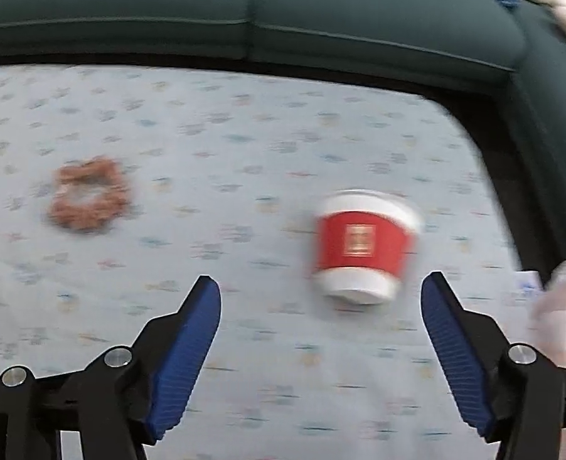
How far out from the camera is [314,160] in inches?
15.03

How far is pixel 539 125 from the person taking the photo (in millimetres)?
724

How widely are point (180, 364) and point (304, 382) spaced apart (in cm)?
21.0

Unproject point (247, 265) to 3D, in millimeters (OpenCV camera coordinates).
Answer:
(-29, 29, 316)

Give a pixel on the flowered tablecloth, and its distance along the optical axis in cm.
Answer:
(3, 272), 26.9 cm

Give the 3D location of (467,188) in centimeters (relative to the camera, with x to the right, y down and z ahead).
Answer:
(20.4, -4.2, 39.3)

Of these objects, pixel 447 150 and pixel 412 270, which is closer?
pixel 412 270

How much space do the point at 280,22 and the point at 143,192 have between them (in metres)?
0.56

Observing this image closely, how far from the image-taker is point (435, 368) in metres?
0.29

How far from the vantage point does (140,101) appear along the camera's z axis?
386 millimetres

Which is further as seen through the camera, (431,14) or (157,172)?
(431,14)

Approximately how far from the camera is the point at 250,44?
30.49 inches

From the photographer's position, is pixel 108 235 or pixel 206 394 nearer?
pixel 206 394

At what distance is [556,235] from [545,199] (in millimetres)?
91

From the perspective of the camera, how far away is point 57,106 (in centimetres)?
36.4

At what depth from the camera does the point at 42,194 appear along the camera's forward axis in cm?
31.2

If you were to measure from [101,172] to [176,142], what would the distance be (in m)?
0.08

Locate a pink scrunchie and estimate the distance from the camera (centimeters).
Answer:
[86, 194], 31.8 centimeters

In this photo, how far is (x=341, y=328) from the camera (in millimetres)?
301
